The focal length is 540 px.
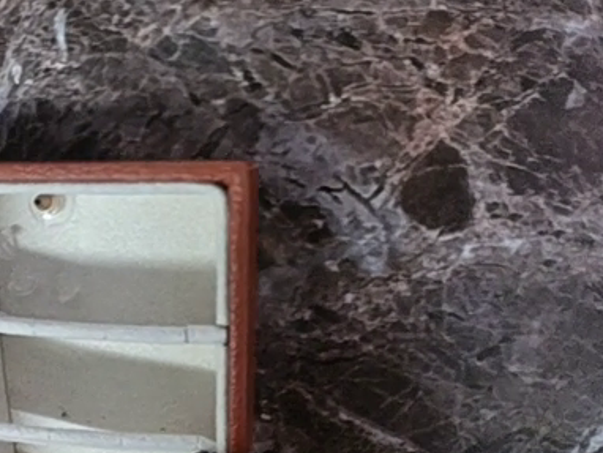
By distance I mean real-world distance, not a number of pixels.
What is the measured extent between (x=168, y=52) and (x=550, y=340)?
0.102 meters

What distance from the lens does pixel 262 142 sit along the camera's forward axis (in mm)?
104

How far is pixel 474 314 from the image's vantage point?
110mm

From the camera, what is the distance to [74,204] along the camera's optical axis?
93mm

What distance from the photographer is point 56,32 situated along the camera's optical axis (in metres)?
0.099

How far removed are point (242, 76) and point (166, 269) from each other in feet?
0.130

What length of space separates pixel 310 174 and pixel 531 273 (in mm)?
52

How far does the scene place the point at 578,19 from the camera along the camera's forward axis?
10.2 centimetres

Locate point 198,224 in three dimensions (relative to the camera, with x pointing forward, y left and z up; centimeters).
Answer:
(9.3, 1.8, 0.0)

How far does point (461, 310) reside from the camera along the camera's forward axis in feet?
0.359

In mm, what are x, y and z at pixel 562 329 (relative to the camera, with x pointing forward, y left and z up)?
(111, -59, -23)

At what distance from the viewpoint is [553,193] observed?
0.107 m

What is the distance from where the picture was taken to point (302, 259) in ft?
0.351

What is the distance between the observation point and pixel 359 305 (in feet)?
0.356

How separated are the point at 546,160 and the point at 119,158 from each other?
0.088 meters

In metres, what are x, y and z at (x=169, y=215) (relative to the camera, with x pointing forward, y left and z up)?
(0.093, 0.023, 0.002)

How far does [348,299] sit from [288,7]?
5.9 centimetres
